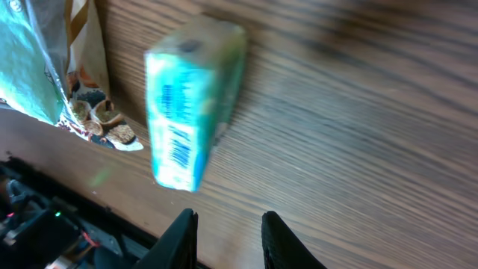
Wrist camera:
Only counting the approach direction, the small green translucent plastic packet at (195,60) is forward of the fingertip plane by 0.6 in.
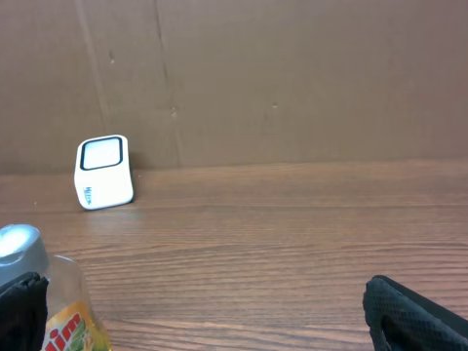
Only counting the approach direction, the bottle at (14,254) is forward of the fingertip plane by 2.6 in.
